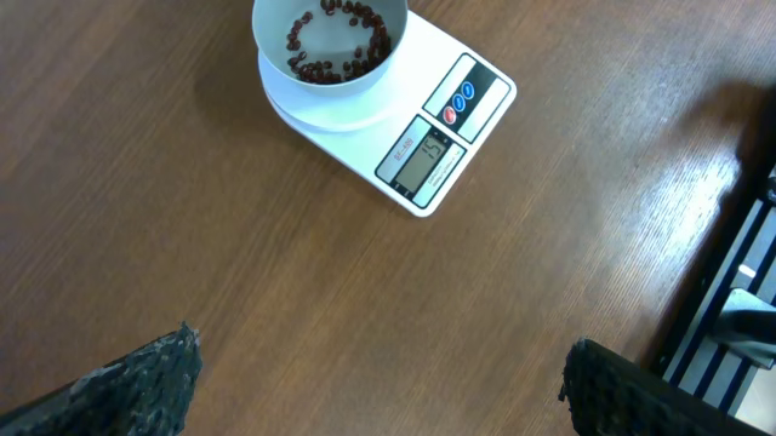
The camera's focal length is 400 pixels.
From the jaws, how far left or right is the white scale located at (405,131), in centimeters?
right: 1.5

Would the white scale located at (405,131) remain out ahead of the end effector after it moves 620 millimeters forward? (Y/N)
N

